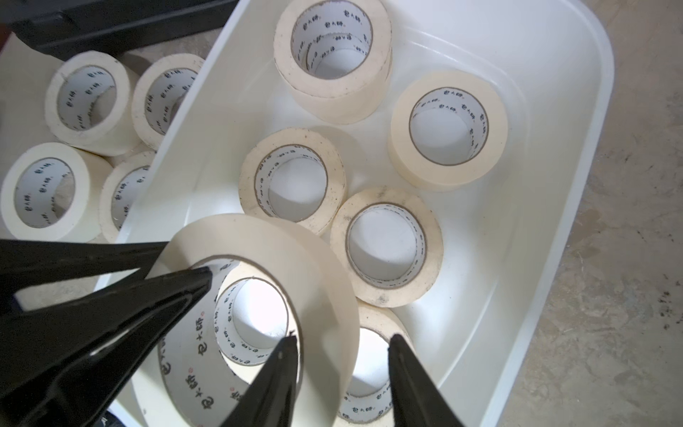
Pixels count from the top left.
Operator: Looking from the camera, where would a wedge on the removed art tape roll @ (451, 91) stop it from drifting sideways into the cream masking-tape roll @ (164, 83), right or left?
Robot: left
Operator: Viewing this photo upside down, on which side of the cream masking-tape roll @ (164, 83) does the removed art tape roll @ (451, 91) appear: left or right?
Robot: left
